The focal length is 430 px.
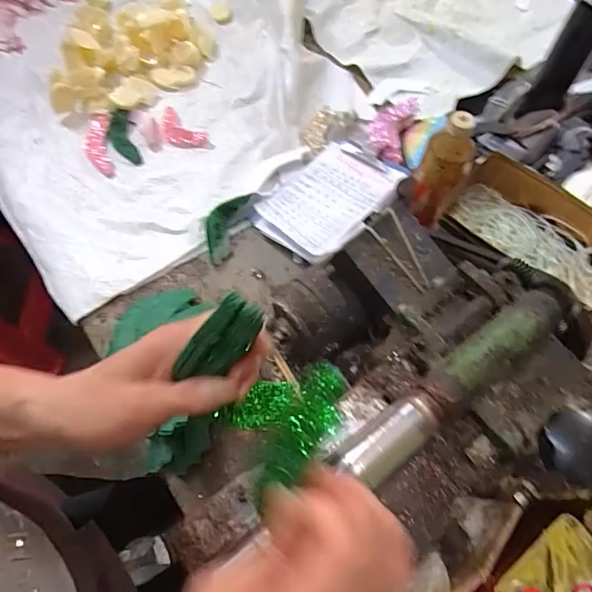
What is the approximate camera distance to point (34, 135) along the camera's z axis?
759mm

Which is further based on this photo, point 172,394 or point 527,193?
point 527,193

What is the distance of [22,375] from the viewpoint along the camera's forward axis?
0.898ft

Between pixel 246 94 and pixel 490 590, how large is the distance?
3.284 ft

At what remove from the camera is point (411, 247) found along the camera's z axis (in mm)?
403

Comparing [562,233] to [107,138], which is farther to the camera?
[107,138]

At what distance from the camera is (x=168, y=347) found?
24.7 cm

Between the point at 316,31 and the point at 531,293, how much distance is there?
782 mm

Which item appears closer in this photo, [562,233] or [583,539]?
[562,233]

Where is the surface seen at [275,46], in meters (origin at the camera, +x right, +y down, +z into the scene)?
(-0.033, -0.448, 0.774)

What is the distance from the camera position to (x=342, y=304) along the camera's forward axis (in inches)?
17.29

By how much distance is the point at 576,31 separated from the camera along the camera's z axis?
627 millimetres

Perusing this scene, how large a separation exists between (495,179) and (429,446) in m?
0.417

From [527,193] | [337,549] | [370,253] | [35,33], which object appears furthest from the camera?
[35,33]

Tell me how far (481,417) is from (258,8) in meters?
0.817

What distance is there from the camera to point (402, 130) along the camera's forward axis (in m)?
0.748

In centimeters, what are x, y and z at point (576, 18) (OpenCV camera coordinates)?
(43.0, -42.2, 61.3)

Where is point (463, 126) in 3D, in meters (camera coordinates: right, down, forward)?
(0.214, -0.215, 0.526)

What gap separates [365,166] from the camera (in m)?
0.672

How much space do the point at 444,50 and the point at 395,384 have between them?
2.509 ft

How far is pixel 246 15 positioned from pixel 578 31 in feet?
1.912

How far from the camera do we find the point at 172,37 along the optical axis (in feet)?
2.641

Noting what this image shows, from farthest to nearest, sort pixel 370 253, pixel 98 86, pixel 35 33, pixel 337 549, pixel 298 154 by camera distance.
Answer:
pixel 35 33 → pixel 98 86 → pixel 298 154 → pixel 370 253 → pixel 337 549
